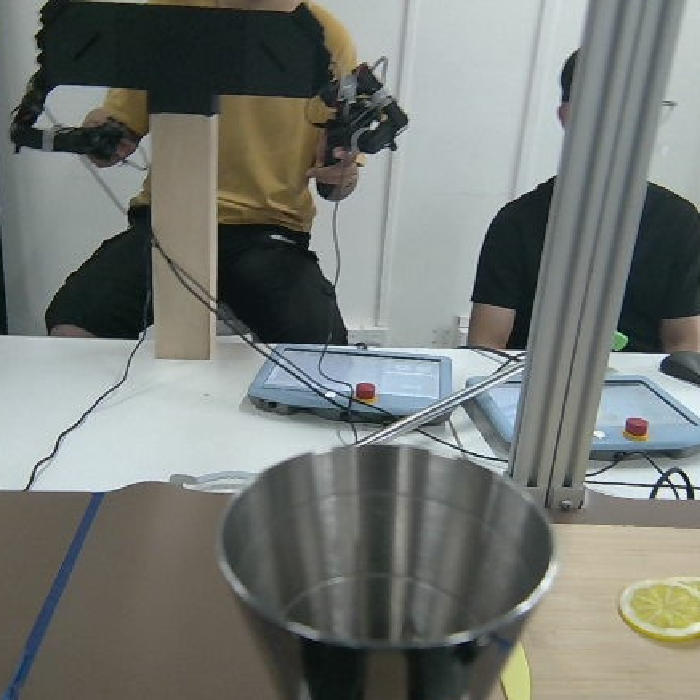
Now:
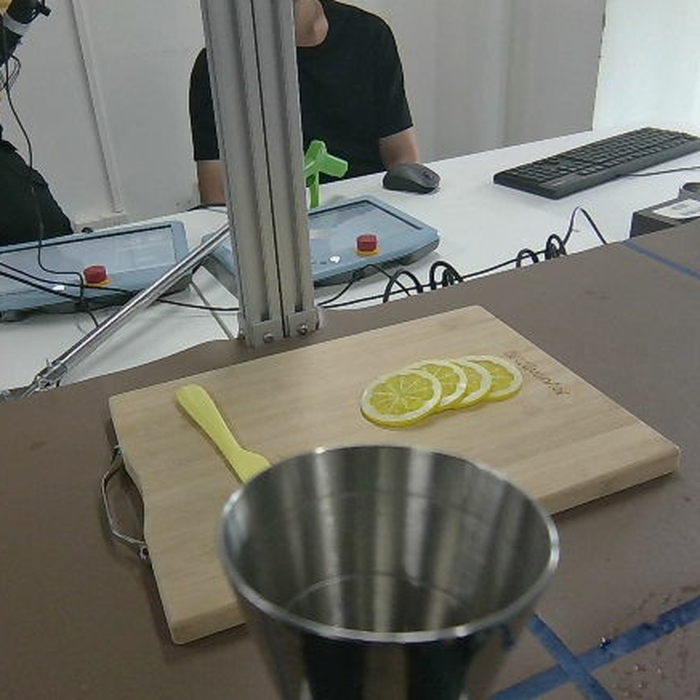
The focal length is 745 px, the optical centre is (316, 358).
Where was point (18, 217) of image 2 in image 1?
[305, 319]
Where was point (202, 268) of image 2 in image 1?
[461, 408]
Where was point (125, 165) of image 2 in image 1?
[399, 288]
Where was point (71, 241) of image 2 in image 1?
[349, 353]
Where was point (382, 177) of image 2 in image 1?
[659, 359]
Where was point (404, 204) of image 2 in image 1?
[681, 394]
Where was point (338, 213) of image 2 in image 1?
[609, 387]
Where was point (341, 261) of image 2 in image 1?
[606, 439]
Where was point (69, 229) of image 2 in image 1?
[345, 340]
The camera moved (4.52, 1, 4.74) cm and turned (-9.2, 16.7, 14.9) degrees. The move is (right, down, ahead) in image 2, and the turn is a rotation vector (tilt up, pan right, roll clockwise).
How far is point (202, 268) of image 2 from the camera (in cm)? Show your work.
Same point in image 1: (461, 408)
Lens distortion: small
Without the rotation = (461, 408) rotated by (9.2, -16.7, -14.9) degrees = (236, 278)
Parallax in x = 236 - 202 = 34 px
Pixels from centre = 236 - 316 = -80 px
Depth = (focal length * move right - pixels from centre * move ahead) / parallax = (745 * 4.52 - (-80) * 4.74) / 34 = (3367.4 - (-379.2)) / 34 = 3746.6 / 34 = 110.2 cm
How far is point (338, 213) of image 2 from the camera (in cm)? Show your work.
Same point in image 1: (609, 387)
Lens distortion: small
Without the rotation = (609, 387) rotated by (9.2, -16.7, -14.9) degrees = (365, 224)
Parallax in x = 365 - 338 = 27 px
Pixels from centre = 365 - 316 = 49 px
Depth = (focal length * move right - pixels from centre * move ahead) / parallax = (745 * 4.52 - 49 * 4.74) / 27 = (3367.4 - 232.26) / 27 = 3135.14 / 27 = 116.1 cm
